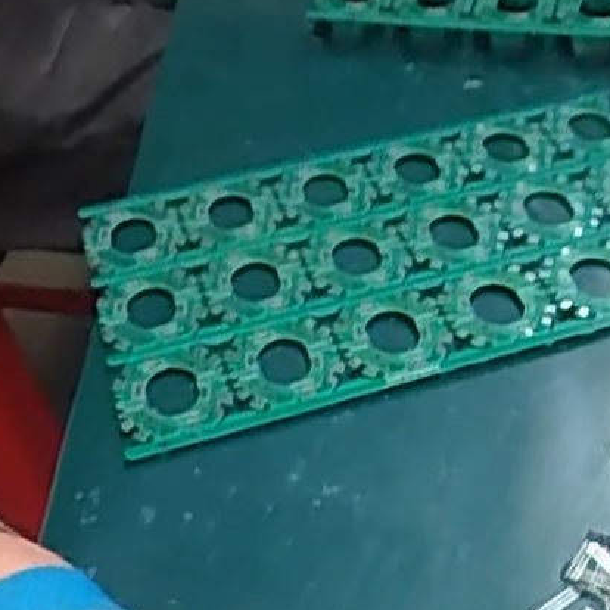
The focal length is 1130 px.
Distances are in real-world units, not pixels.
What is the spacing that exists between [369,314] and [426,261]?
0.032 metres

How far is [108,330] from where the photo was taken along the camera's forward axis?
1.183 feet

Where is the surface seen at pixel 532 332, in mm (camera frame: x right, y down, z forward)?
(70, 8, 344)

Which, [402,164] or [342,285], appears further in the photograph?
[402,164]

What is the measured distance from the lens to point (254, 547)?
0.972 ft

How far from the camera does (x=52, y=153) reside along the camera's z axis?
0.702 m

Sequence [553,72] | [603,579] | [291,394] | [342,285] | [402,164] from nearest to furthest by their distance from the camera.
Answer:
[603,579], [291,394], [342,285], [402,164], [553,72]

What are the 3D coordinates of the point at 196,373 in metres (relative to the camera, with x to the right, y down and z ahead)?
(-0.033, 0.021, 0.344)

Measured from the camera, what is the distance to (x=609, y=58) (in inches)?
19.07

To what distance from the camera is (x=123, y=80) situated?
0.696 m

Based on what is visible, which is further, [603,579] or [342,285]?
[342,285]

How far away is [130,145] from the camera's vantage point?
27.16 inches

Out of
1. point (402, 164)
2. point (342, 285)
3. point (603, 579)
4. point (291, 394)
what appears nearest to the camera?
point (603, 579)

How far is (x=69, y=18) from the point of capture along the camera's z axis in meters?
0.738

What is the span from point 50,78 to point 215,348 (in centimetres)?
40.9

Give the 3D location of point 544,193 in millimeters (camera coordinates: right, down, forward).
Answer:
(86, -40, 401)

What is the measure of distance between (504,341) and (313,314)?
61 millimetres

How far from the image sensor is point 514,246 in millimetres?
377

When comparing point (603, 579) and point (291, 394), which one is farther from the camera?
point (291, 394)

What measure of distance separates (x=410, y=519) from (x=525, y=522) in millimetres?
31

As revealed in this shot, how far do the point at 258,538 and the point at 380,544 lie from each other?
1.28 inches

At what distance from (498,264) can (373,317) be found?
48 mm

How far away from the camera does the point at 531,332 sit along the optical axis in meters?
0.344
